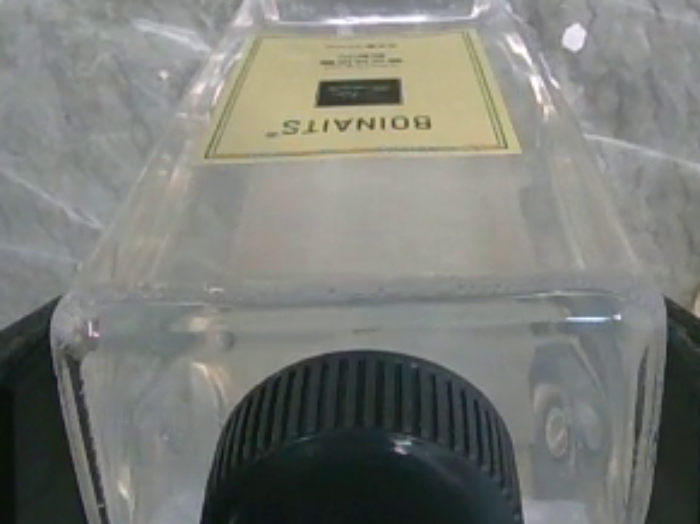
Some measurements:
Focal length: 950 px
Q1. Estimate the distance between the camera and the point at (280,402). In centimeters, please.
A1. around 9.8 cm

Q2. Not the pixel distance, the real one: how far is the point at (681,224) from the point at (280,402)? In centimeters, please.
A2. around 21.2 cm

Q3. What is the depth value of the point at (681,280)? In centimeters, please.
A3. around 28.8 cm

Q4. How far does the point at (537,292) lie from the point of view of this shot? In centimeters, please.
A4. around 10.7 cm

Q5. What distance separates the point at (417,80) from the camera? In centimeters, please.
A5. around 17.1 cm

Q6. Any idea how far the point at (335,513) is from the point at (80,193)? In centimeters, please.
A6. around 20.8 cm

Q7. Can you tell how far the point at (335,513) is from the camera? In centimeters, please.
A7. around 9.6 cm

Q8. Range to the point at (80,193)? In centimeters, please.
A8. around 28.4 cm

